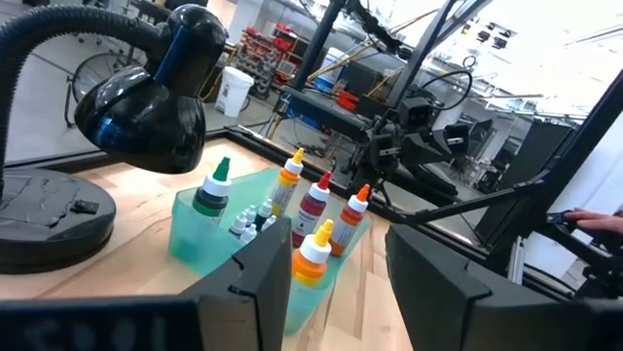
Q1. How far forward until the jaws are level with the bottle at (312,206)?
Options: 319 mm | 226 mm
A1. 319 mm

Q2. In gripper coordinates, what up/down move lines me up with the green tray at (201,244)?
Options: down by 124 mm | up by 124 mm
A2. down by 124 mm

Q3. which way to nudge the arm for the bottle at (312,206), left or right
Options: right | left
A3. left

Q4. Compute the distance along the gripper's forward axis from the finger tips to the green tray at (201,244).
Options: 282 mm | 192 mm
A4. 192 mm

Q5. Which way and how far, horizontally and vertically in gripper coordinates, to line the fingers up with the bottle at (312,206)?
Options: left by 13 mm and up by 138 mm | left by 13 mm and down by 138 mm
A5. left by 13 mm and down by 138 mm

